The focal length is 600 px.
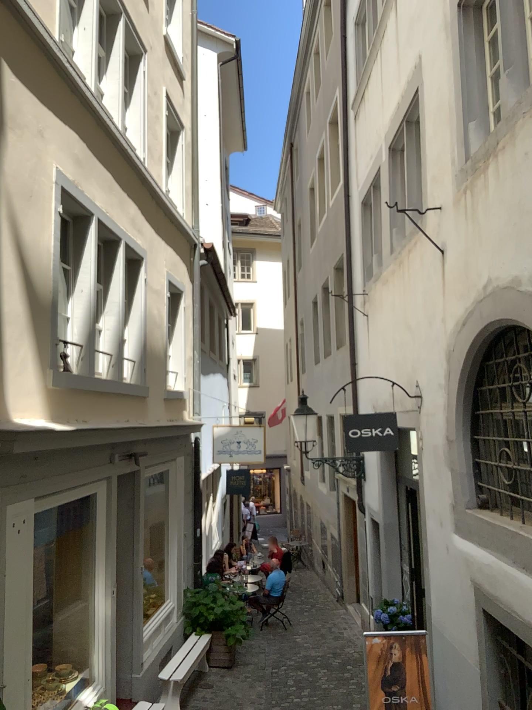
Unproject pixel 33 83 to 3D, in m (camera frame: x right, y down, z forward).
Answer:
(-1.89, -2.18, 4.82)

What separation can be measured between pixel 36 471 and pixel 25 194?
2016mm

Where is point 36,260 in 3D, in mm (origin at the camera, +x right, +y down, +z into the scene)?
(-1720, -686, 4434)

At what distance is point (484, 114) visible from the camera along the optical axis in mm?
4379

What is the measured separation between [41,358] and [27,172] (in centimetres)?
138

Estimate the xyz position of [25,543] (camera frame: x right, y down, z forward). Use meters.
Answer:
(-1.65, 1.30, 4.07)

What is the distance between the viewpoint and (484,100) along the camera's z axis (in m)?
4.40

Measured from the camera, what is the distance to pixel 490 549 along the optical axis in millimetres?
4527

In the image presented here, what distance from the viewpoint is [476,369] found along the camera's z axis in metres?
4.78

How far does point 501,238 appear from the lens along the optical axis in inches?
162

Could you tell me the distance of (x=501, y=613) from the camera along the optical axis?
14.7ft

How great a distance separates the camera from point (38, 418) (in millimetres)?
4375

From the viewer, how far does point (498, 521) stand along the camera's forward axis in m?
4.45

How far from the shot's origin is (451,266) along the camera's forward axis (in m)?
4.95
